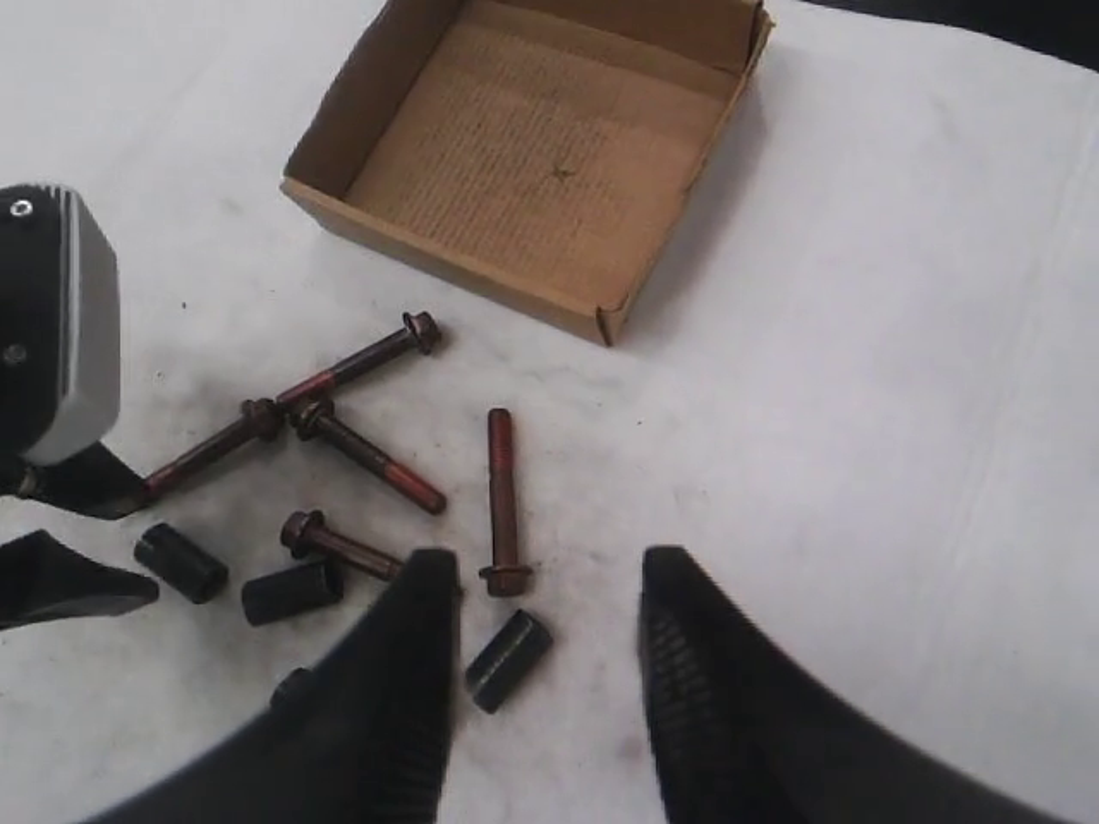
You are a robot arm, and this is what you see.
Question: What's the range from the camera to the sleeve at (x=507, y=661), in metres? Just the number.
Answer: 0.305

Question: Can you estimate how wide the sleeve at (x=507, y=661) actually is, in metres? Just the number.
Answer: 0.017

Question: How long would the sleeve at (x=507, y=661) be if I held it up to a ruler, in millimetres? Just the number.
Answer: 36

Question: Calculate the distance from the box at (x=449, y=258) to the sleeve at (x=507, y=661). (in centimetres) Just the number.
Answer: 15.5

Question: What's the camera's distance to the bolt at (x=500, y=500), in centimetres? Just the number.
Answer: 32.8

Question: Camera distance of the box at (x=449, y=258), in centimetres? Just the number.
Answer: 33.3

